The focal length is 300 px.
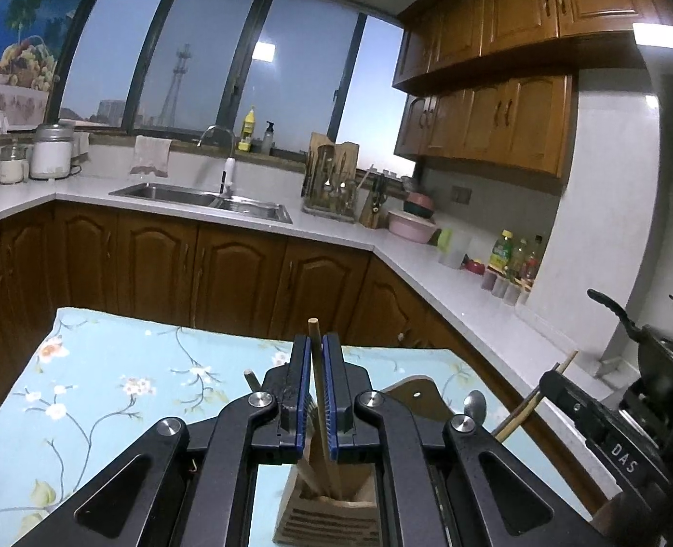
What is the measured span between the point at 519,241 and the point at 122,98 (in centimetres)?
232.9

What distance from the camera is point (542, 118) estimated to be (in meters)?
0.714

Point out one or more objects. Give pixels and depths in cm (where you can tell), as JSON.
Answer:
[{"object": "sink", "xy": [211, 196]}, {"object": "floral tablecloth", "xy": [125, 384], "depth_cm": 29.3}, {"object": "spoon", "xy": [475, 403], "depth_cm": 22.4}, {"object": "utensil rack", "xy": [332, 186], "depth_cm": 147.3}, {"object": "wooden utensil holder", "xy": [329, 514], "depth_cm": 15.8}, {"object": "wooden chopstick", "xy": [320, 384]}]

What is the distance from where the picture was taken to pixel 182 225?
1.022 meters

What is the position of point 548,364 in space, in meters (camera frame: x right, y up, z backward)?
(0.515, -0.219, -0.557)

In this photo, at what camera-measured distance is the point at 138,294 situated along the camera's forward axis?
1061 millimetres

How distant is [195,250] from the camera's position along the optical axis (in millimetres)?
1069

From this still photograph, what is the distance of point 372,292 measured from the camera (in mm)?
1201

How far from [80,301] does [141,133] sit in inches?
41.37

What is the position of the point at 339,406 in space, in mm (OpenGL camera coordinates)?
(1, -36, -75)

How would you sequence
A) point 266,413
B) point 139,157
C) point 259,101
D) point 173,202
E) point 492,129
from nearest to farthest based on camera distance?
point 266,413 < point 492,129 < point 173,202 < point 139,157 < point 259,101

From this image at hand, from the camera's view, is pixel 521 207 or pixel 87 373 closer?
pixel 87 373

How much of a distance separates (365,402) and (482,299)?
0.961 metres

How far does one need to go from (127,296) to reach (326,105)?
61.38 inches

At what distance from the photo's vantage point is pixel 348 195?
4.999 feet

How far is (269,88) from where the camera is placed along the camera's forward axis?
1.530 m

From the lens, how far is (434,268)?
1.127 m

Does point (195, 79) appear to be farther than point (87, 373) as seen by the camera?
Yes
